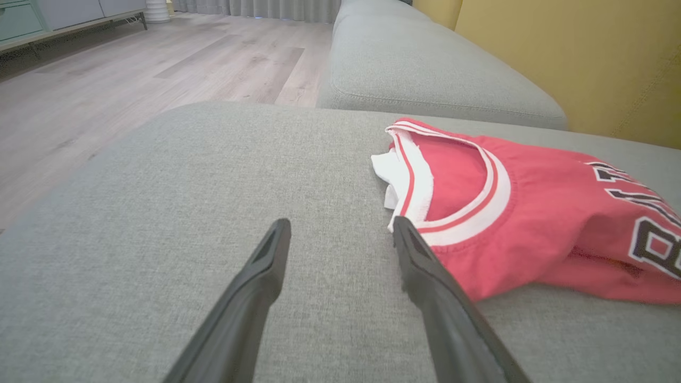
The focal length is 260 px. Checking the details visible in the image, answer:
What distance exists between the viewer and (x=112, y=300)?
14.8 cm

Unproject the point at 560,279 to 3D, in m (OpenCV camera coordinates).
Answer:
(0.137, 0.048, 0.156)

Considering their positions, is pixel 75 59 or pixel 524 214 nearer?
pixel 524 214

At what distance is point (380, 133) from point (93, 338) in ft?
0.97

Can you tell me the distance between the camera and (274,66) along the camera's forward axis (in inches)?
66.48

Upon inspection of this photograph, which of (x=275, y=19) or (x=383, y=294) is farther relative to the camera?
(x=275, y=19)

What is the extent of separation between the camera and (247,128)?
303 millimetres

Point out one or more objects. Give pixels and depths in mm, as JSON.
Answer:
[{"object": "garment", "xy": [532, 213], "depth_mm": 157}]

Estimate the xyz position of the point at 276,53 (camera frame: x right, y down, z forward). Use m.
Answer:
(-0.475, -1.117, 1.922)

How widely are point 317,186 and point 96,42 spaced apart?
8.995 feet

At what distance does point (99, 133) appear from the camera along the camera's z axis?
946 millimetres

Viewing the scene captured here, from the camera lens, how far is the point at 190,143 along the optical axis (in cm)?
27.7

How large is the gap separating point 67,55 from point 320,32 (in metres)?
2.08

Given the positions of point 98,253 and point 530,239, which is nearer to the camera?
point 530,239

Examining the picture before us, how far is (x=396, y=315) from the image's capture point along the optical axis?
0.15 meters

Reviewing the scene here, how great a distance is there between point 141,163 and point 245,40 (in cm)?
241.4

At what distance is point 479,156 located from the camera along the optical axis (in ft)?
0.69

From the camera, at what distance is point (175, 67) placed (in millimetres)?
1542
